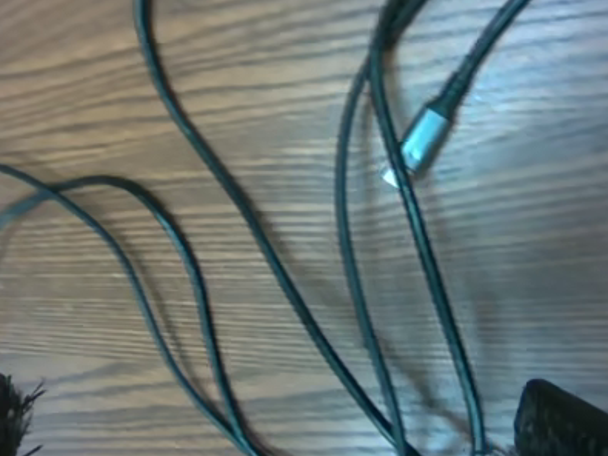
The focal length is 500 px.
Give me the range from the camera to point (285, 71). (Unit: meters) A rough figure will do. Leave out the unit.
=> 0.20
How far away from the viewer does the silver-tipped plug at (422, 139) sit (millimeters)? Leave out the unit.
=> 174
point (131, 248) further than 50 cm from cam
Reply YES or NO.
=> NO
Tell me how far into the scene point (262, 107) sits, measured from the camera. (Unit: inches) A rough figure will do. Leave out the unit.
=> 8
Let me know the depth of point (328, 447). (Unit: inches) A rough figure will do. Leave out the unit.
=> 9
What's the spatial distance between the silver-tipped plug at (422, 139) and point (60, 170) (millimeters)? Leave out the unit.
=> 185
